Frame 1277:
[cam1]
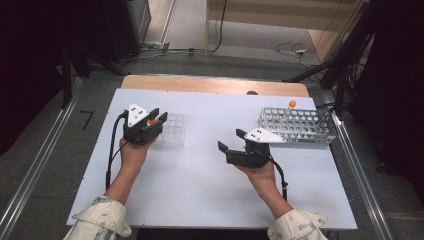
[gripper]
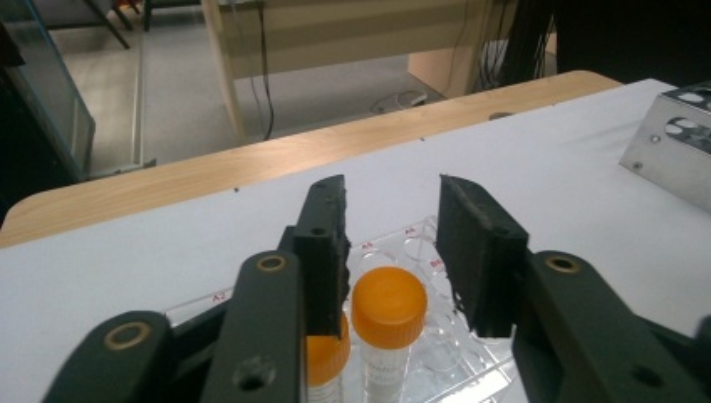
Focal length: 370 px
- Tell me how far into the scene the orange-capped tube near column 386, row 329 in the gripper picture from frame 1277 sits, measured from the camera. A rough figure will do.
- 9 cm.
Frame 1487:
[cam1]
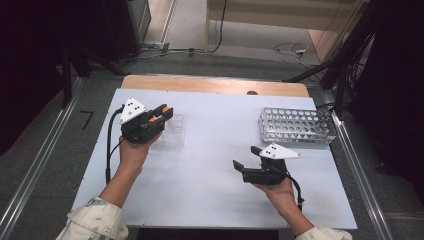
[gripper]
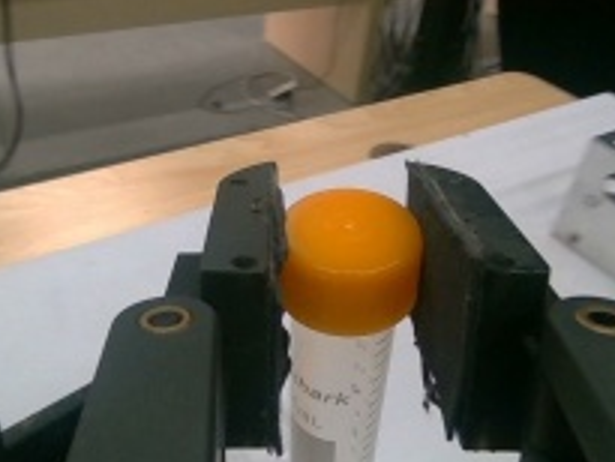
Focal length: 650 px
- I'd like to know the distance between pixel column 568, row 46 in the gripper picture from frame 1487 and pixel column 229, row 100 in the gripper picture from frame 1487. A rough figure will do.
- 101 cm.
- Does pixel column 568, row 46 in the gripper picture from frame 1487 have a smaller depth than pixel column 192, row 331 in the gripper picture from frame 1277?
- No.
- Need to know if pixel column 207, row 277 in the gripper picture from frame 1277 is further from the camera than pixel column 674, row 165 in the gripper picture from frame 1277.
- No.
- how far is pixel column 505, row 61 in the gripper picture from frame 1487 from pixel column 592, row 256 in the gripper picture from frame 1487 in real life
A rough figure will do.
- 124 cm.
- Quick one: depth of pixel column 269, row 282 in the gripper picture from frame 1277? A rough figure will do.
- 6 cm.
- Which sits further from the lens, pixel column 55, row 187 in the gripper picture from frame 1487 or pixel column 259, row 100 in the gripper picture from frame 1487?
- Pixel column 259, row 100 in the gripper picture from frame 1487.
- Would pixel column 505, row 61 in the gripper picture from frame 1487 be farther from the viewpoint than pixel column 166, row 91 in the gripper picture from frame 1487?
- No.
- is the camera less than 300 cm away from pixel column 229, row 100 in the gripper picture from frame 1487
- Yes.
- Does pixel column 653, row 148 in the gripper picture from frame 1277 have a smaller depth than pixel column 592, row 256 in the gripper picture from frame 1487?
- Yes.
